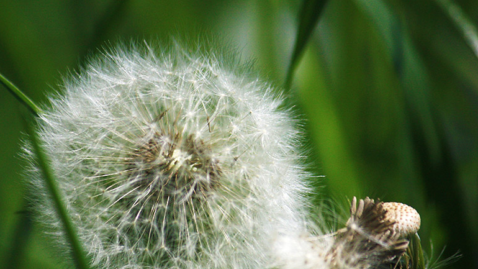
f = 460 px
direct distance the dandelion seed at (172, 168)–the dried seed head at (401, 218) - 0.04 m
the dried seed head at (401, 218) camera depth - 0.07 m
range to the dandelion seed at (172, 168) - 0.08 m
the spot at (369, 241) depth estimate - 0.07 m
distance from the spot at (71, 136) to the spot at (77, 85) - 0.01 m
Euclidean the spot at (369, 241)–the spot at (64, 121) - 0.06 m
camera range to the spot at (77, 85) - 0.09 m
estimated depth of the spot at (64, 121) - 0.09 m
